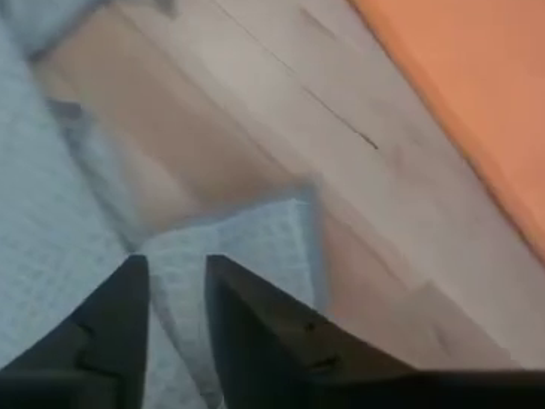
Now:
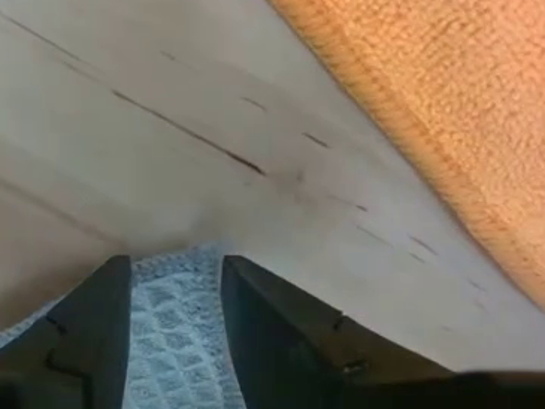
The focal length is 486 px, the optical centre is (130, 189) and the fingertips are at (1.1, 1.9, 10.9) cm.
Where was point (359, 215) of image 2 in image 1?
[430, 184]
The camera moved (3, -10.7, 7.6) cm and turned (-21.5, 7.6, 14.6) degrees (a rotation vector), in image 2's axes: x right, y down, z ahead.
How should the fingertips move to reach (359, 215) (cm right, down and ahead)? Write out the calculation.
In image 1: (430, 184)
Lens distortion: small
Corrected for the turn = (430, 184) rotated by (21.5, -7.6, -14.6) degrees = (338, -72)
Disparity in y = -72 − 215 = -287 px
Pixels from centre = -72 − 189 = -261 px
Depth = (focal length × move down − pixels from centre × move ahead) ÷ disparity = (486 × (-10.7) − (-261) × 7.6) ÷ (-287) = (-5200.2 − (-1983.6)) ÷ (-287) = -3216.6 ÷ (-287) = 11.2 cm
Right of the camera = (x − centre x) × depth ÷ focal length = (359 − 130) × 11.2 ÷ 486 = 5.3 cm
Down from the camera = (y − centre y) × depth ÷ focal length = (215 − 189) × 11.2 ÷ 486 = 0.6 cm
Offset = (right, down, depth) − fingertips = (5.3, 0.6, 11.2) − (1.1, 1.9, 10.9) = (4.2, -1.3, 0.3) cm
Would the fingertips close on that exact spot? maybe
